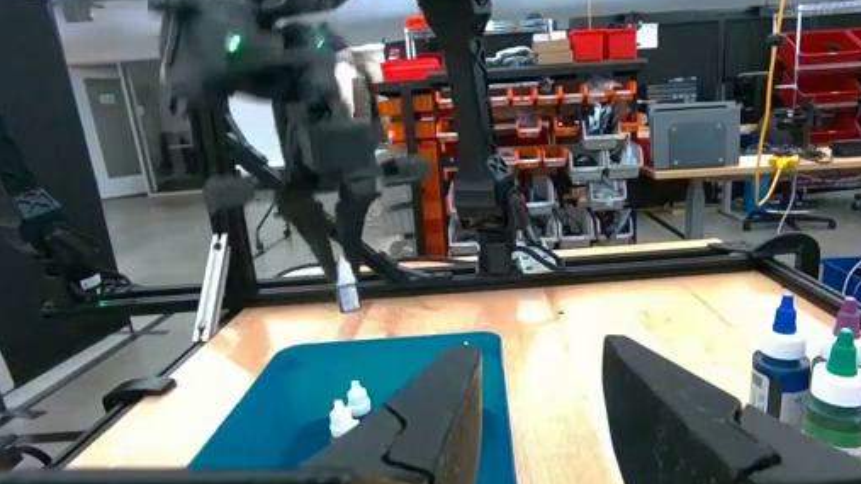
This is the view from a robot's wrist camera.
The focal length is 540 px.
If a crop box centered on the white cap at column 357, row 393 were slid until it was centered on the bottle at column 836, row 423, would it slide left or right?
right
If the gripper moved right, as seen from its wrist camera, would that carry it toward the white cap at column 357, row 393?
no
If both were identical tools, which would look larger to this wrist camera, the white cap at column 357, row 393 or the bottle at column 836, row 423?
the bottle
